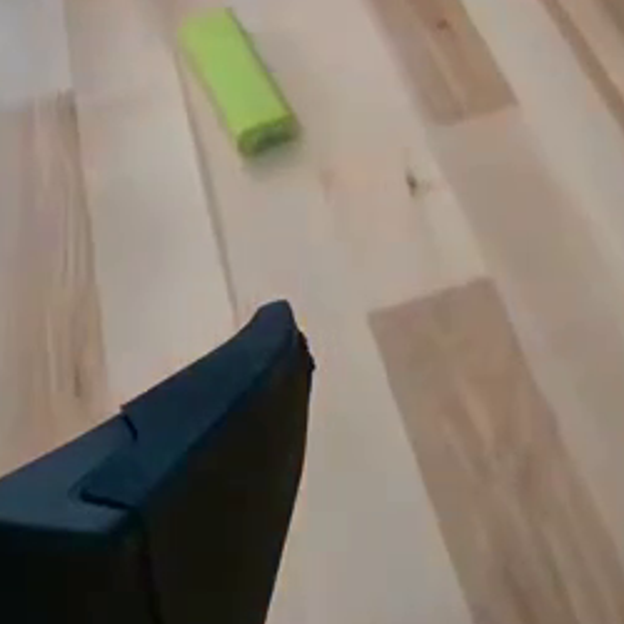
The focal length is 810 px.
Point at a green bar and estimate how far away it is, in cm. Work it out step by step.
Position in the image: (240, 78)
Edge pixels: (208, 96), (263, 63)
Size in the image = √((263 - 208)² + (96 - 63)²) = 64 px
Real size ≈ 2.6 cm
Distance = focal length · real size / size in the image = 810 · 2.6 / 64 = 32.9 cm
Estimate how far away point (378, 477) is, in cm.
24.9
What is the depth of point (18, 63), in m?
0.356
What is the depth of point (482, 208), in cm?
30.9
